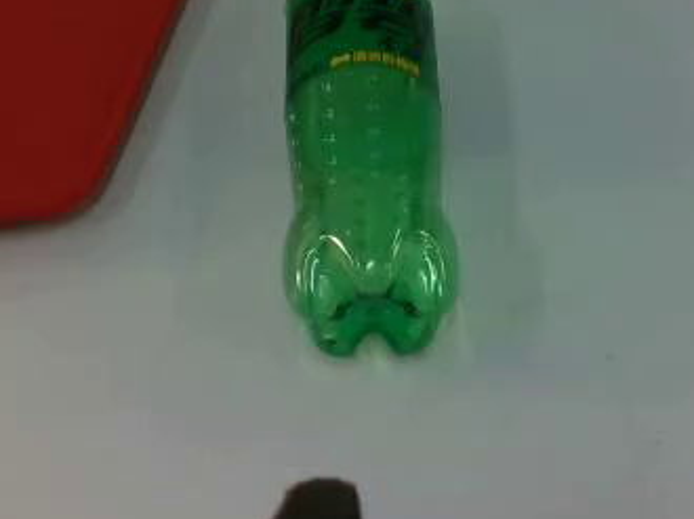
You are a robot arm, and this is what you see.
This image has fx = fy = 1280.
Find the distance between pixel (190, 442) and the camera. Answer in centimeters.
~44.8 cm.
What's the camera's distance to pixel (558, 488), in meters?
~0.428 m.
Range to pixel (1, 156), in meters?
~0.535 m.
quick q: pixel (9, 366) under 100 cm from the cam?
Yes.
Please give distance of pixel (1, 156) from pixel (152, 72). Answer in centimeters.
~7.5 cm.
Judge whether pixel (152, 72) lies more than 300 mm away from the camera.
Yes.
